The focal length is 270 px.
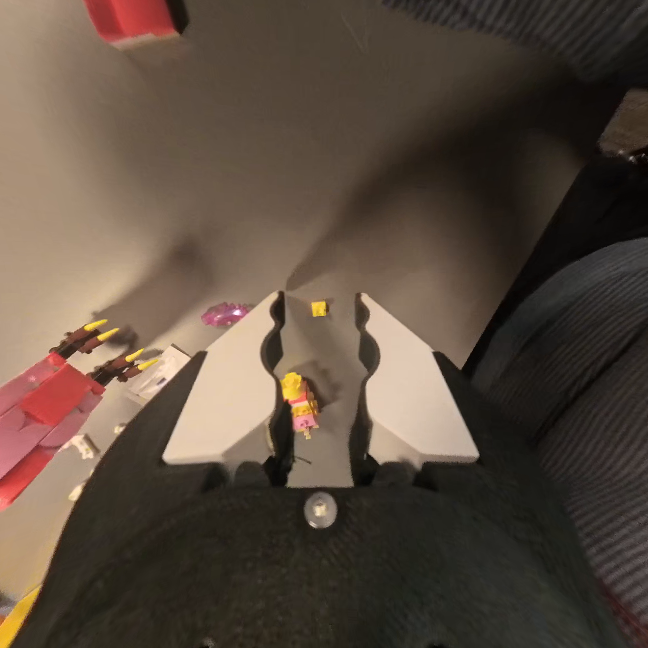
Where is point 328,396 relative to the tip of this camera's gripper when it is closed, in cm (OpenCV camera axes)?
(0.3, 6.8, 4.6)

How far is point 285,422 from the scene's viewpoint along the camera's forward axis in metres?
0.198

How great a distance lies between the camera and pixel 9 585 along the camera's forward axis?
0.313 meters

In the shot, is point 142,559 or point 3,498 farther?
point 3,498

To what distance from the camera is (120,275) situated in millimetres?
148

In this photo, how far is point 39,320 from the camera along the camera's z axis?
0.158 meters

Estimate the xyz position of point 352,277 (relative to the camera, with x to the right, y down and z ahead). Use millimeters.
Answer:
(16, -26, 155)

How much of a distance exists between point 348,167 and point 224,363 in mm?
105

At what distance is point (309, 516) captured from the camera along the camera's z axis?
0.049 m

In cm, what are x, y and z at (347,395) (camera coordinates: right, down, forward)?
(1.7, 5.2, 19.8)

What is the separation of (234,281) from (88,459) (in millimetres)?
202

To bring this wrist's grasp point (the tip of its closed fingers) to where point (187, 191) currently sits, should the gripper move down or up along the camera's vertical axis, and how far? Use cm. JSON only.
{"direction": "up", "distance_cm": 4.8}

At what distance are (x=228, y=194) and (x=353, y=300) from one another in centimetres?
8.6

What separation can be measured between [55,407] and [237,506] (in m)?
0.119

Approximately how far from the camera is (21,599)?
32.4cm

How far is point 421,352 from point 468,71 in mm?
119

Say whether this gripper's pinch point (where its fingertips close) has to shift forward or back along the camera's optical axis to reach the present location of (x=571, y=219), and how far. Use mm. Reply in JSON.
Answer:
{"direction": "forward", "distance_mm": 71}

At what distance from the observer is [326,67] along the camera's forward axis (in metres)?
0.110

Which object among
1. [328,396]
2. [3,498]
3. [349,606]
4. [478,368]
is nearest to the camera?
[349,606]

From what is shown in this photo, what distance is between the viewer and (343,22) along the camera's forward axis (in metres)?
0.104

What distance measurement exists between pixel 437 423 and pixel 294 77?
0.458ft

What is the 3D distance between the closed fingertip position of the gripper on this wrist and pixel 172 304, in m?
0.088

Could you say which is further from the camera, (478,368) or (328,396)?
(478,368)

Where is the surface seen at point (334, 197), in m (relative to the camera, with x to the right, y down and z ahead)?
(0.005, -0.062, 0.134)

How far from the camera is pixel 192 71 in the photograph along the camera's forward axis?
0.357ft

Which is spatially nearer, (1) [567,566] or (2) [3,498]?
(1) [567,566]

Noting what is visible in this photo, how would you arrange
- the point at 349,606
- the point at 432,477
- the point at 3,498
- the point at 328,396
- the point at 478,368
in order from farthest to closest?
the point at 478,368 → the point at 328,396 → the point at 3,498 → the point at 432,477 → the point at 349,606
